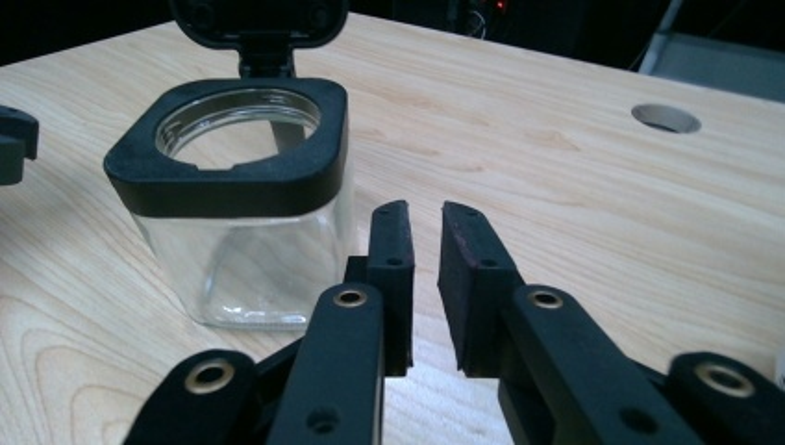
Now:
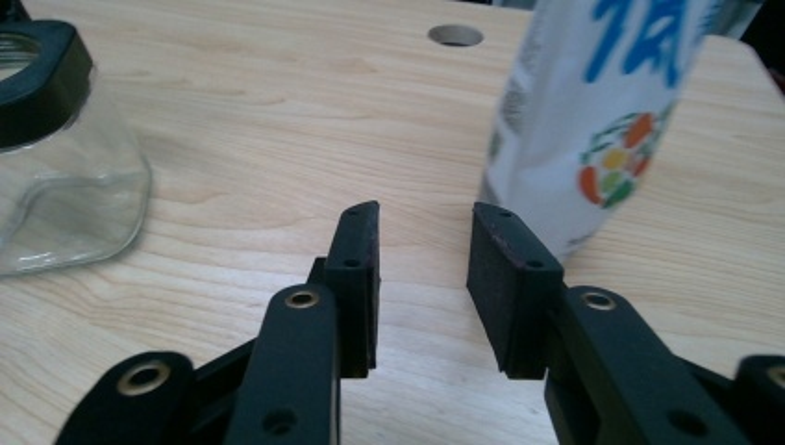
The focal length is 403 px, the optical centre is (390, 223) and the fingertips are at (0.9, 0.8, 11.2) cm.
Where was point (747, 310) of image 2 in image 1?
out of view
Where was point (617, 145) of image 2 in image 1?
out of view
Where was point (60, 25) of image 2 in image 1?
[331, 85]
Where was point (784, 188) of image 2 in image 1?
out of view
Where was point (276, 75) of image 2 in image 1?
[470, 138]
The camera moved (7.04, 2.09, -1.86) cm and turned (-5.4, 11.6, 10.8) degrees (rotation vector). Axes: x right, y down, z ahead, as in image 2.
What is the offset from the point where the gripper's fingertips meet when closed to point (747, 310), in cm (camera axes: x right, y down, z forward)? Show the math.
Same point in image 1: out of view, so can't triangulate
Depth by eye ≈ 17.1 cm
Right of the camera ≈ 15.3 cm
Down from the camera ≈ 3.7 cm
From the fingertips = (right, down, depth) - fingertips = (15.3, 3.7, 17.1) - (0.9, 0.8, 11.2) = (14.4, 2.9, 5.9) cm
If I closed now, would that point be between the fingertips? no
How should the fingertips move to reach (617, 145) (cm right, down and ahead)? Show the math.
Same point in image 1: out of view, so can't triangulate
Depth by eye ≈ 12.7 cm
Right of the camera = (x - centre x) · depth / focal length = (617 - 390) · 12.7 / 403 = 7.2 cm
Down from the camera = (y - centre y) · depth / focal length = (145 - 223) · 12.7 / 403 = -2.5 cm
From the fingertips = (right, down, depth) - fingertips = (7.2, -2.5, 12.7) - (0.9, 0.8, 11.2) = (6.3, -3.3, 1.5) cm
If I closed now, would that point be between the fingertips? no
